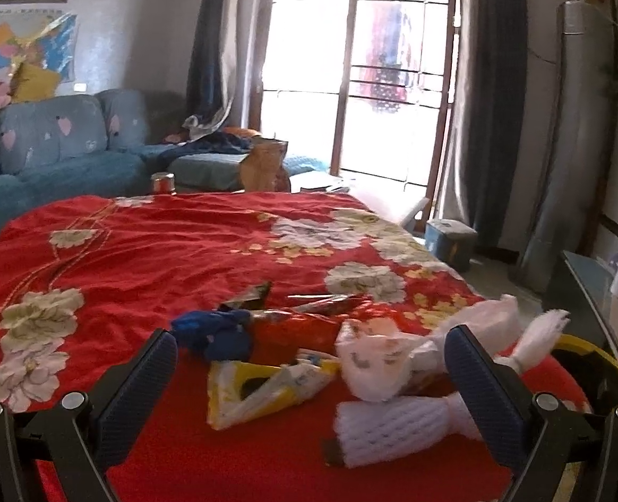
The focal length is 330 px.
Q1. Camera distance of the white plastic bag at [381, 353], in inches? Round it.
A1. 9 in.

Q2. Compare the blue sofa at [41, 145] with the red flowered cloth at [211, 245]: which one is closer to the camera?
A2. The red flowered cloth.

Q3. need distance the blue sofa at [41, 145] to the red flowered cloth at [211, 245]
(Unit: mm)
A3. 2207 mm.

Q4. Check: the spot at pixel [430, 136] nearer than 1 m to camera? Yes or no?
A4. No.

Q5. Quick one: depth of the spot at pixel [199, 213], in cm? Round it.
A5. 61 cm.

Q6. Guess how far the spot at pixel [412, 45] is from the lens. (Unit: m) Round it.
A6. 2.03 m.

